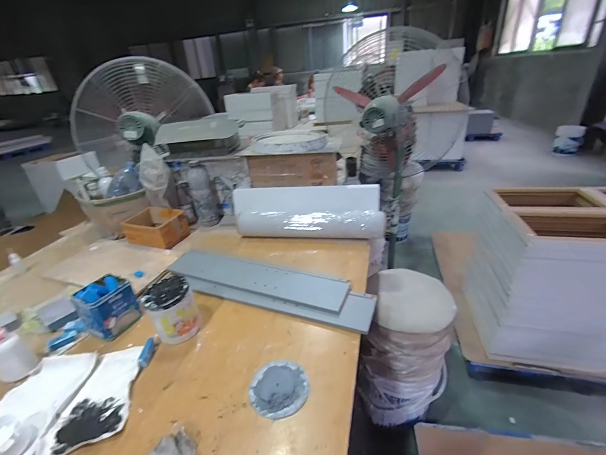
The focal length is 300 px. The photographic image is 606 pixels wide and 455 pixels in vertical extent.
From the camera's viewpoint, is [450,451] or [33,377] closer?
[33,377]

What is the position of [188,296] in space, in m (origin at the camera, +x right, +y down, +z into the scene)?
(-0.261, 0.157, 0.674)

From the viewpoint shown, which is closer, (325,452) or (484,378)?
(325,452)

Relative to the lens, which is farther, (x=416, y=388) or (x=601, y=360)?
(x=601, y=360)

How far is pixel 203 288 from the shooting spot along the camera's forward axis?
834mm

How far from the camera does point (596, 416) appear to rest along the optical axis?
1.202 metres

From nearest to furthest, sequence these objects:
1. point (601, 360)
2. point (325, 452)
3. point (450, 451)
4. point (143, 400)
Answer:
point (325, 452), point (143, 400), point (450, 451), point (601, 360)

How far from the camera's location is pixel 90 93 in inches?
54.40

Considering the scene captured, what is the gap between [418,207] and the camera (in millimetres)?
2229

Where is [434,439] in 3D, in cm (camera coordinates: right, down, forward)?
(45.5, 73.3, 101.9)

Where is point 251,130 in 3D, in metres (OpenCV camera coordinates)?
(-0.444, -0.839, 2.557)

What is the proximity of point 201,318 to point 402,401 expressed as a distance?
0.790 metres

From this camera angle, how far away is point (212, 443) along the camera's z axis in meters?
0.496

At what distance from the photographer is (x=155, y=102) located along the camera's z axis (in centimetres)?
141.6

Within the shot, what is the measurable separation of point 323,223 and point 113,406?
72.5 centimetres

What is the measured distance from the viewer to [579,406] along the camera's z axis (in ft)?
3.999

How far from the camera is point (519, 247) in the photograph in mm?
1047

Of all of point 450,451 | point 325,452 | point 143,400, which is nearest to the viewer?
point 325,452

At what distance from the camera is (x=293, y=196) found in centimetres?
104.9

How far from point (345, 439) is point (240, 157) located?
0.920 metres

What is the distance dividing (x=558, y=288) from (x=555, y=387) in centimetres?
46.9

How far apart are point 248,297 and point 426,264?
1.877 metres

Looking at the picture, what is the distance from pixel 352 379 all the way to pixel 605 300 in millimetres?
1184
